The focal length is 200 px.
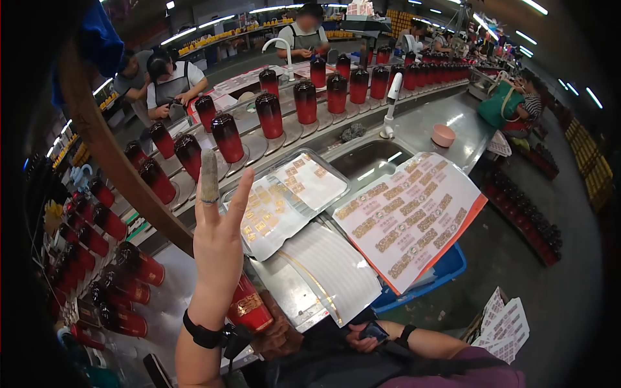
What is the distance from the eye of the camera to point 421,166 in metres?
0.63

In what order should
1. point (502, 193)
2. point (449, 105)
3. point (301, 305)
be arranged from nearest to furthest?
point (301, 305)
point (449, 105)
point (502, 193)

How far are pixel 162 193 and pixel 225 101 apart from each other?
2.241ft

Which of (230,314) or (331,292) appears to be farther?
(331,292)

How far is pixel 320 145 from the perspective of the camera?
769 mm

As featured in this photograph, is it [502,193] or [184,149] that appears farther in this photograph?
[502,193]

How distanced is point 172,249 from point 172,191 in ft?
0.64

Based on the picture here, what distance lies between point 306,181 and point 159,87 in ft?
4.28

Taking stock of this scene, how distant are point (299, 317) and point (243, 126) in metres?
0.76

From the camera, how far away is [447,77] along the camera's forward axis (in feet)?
3.99

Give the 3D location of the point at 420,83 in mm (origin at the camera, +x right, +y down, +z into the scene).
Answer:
(603, -726, 1022)

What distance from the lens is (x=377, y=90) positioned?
2.795ft

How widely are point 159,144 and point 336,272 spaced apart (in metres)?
0.87

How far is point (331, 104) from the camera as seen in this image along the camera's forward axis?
0.78 m

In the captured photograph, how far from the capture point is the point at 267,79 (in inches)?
30.19

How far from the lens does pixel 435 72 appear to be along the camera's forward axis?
106.1 centimetres

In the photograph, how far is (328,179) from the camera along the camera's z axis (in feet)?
1.92

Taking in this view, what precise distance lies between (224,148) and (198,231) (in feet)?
1.51

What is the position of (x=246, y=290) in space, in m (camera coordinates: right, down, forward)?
(-0.148, 0.174, 0.315)

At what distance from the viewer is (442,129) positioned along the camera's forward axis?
725mm

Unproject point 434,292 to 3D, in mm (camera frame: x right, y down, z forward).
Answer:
(660, 587, 986)

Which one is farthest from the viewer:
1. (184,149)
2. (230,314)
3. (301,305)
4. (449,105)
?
(449,105)

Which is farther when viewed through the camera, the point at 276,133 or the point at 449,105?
the point at 449,105
